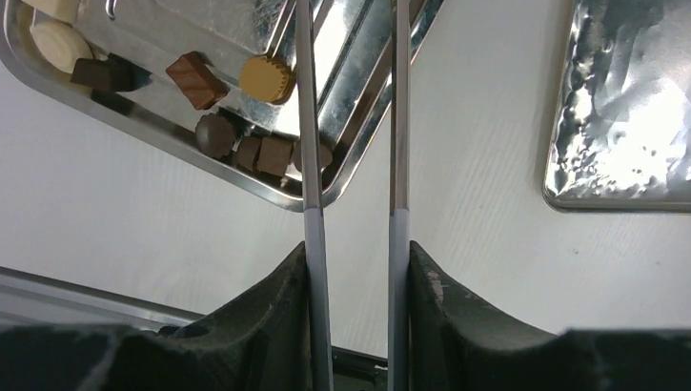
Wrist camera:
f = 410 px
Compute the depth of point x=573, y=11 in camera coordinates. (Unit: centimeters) About 24.8cm from the camera.
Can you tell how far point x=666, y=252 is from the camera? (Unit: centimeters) About 30.0cm.
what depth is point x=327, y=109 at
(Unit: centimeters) Roughly 28.8cm.
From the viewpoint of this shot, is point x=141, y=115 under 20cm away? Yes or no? No.
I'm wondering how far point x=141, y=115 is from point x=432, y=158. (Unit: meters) Roughly 0.211m in a straight line.
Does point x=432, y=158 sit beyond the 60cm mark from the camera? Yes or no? No.
